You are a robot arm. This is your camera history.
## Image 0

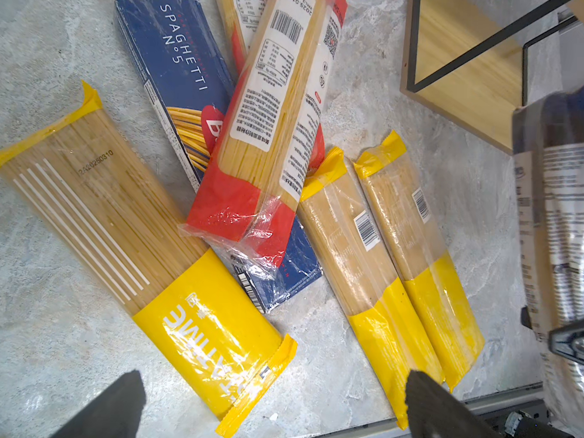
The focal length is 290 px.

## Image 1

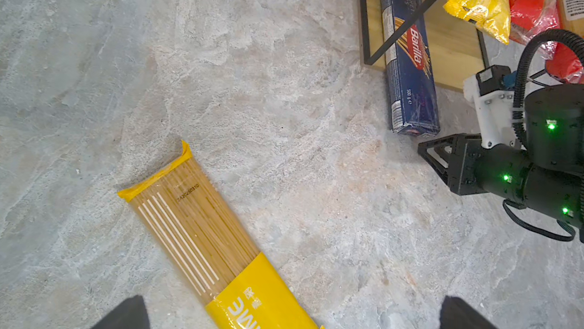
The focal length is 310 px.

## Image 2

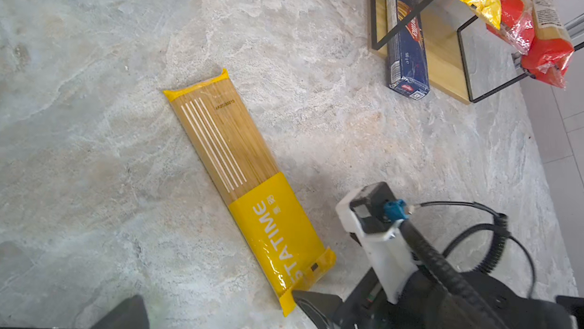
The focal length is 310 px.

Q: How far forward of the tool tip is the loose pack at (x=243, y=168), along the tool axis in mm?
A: 243
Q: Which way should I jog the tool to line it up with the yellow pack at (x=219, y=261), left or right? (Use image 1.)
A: left
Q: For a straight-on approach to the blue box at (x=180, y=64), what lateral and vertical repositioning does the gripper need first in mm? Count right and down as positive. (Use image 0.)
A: -80, -85
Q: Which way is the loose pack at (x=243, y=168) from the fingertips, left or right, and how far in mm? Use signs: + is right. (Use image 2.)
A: -62
